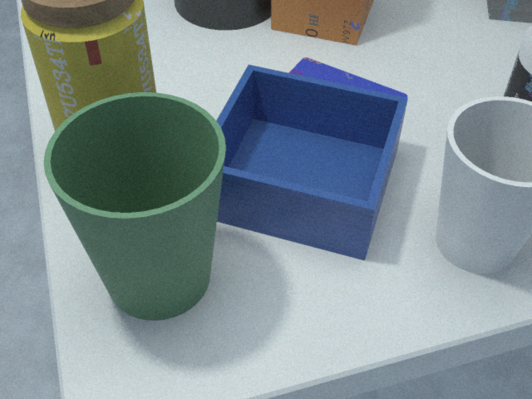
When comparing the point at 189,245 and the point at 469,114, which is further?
the point at 469,114

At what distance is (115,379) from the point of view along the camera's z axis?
0.343 metres

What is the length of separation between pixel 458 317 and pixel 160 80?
0.886 ft

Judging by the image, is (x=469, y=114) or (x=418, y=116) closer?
(x=469, y=114)

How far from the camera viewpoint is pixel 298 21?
1.743ft

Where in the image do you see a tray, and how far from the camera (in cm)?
[309, 153], 44.7 cm

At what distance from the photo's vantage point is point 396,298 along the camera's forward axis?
1.235 feet

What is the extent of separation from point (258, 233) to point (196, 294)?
0.062 meters

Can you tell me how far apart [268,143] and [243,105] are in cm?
3.1

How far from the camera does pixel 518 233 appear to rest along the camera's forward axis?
35.5 centimetres

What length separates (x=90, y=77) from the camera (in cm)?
35.9

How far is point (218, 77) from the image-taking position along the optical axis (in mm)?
504

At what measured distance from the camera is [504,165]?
15.22 inches

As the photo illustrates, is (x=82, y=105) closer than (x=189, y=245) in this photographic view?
No

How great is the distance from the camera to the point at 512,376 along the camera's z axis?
1040mm

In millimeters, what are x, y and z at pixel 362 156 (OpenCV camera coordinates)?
(62, -28, 446)

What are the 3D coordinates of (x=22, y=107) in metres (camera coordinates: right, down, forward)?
(-0.513, -0.194, 1.446)

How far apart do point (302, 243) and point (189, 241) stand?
0.102 m
